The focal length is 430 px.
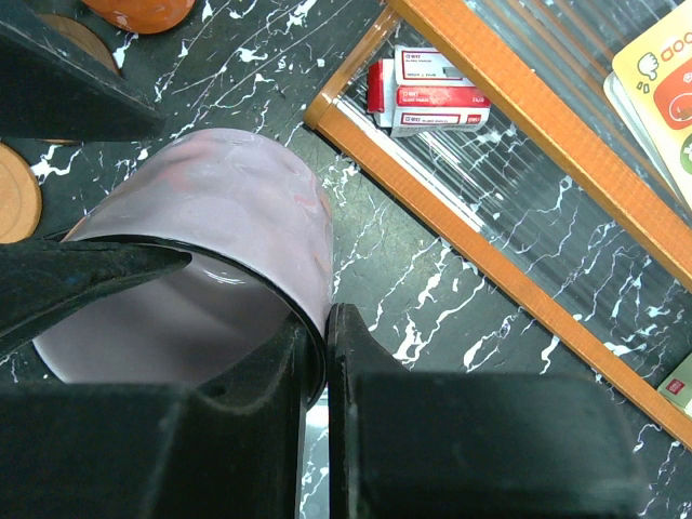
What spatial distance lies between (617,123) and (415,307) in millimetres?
206

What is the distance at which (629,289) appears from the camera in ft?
1.251

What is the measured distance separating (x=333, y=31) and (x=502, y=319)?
0.275 metres

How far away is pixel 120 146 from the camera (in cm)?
32.0

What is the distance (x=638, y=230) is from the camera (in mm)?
203

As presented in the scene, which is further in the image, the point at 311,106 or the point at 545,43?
the point at 311,106

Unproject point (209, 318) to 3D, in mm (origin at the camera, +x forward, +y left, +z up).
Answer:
(175, 57, -23)

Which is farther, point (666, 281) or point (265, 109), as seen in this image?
point (666, 281)

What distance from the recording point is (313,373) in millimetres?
127

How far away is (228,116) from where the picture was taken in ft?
1.067

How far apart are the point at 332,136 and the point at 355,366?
0.821 ft

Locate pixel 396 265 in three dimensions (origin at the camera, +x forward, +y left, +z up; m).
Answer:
(0.356, -0.041, -0.002)

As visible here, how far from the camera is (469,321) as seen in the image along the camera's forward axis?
0.370m

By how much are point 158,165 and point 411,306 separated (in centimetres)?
26.5

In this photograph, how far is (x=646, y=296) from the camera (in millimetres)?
384

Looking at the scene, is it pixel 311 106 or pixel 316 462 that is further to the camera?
pixel 316 462

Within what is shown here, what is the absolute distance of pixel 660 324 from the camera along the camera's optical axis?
0.389m

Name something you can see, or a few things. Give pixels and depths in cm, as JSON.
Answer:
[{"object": "wooden rack", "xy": [454, 226], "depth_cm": 33.1}, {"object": "mauve cup", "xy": [233, 199], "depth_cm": 12.0}]
